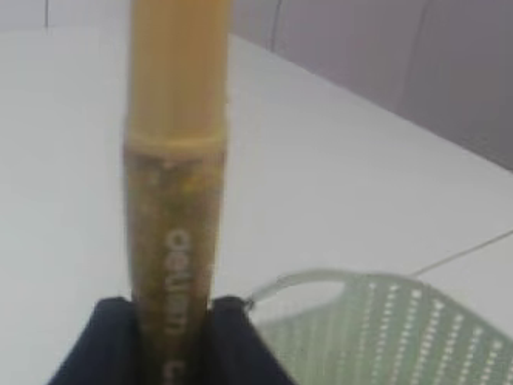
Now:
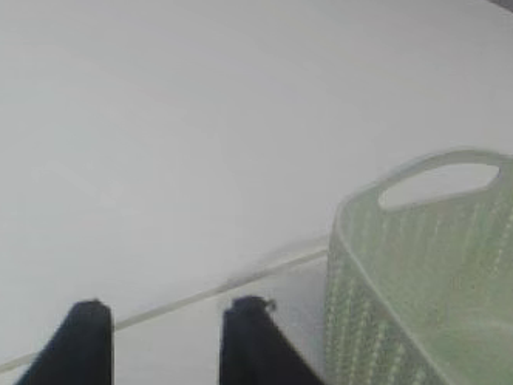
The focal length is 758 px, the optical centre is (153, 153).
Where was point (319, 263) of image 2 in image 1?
hidden
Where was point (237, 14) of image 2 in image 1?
hidden
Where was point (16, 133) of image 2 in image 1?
out of view
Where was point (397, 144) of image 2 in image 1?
[286, 248]
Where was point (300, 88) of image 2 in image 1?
hidden
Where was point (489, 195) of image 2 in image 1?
[341, 307]
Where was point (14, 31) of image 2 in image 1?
out of view
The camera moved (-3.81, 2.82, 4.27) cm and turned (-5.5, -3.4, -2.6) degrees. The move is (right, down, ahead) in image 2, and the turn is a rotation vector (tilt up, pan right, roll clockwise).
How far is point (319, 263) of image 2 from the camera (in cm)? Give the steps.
Match in image 1: hidden, so can't triangulate
Depth ~ 42.5 cm
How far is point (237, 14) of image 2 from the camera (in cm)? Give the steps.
Match in image 1: hidden, so can't triangulate
Depth ~ 69.7 cm
